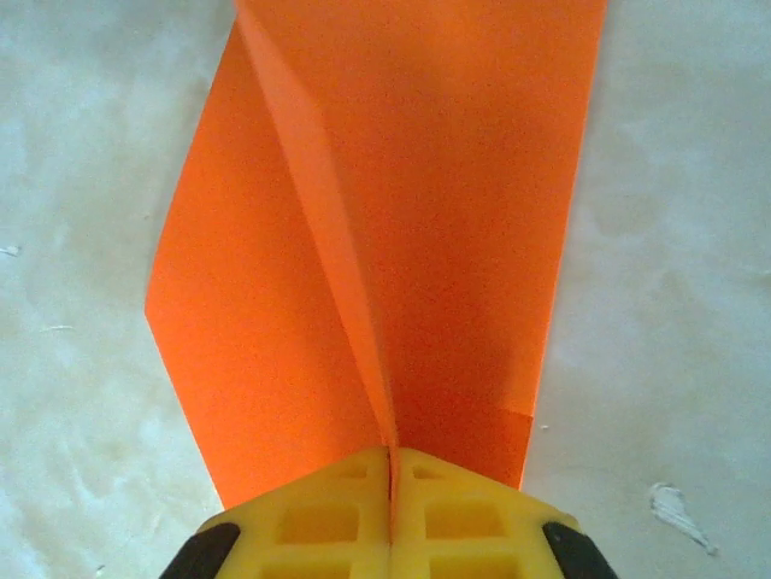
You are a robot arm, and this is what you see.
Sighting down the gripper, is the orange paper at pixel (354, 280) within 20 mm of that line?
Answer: No.
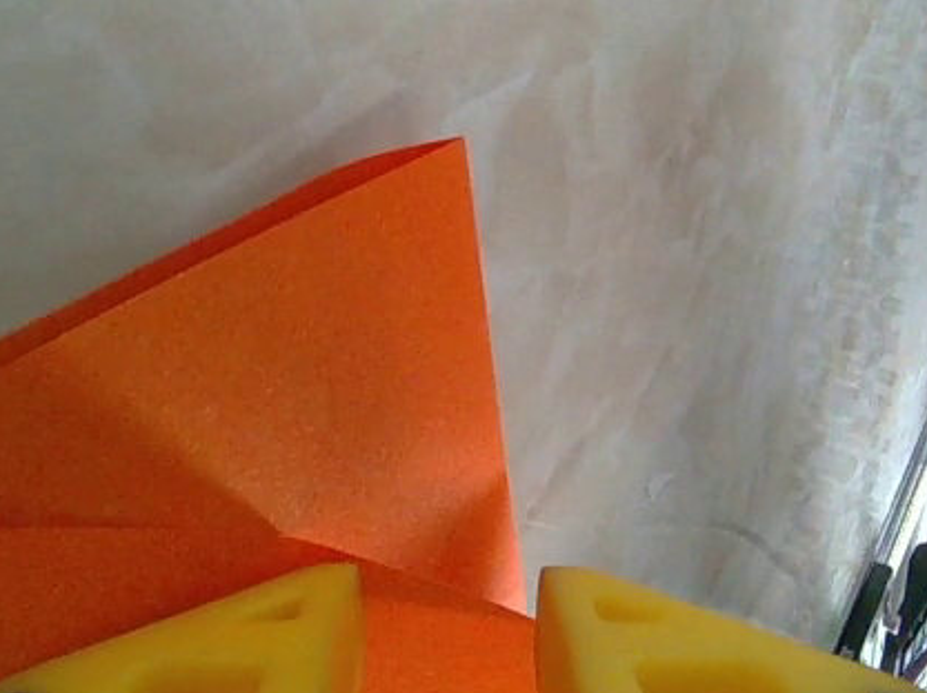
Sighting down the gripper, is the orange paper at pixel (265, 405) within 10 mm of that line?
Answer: No.
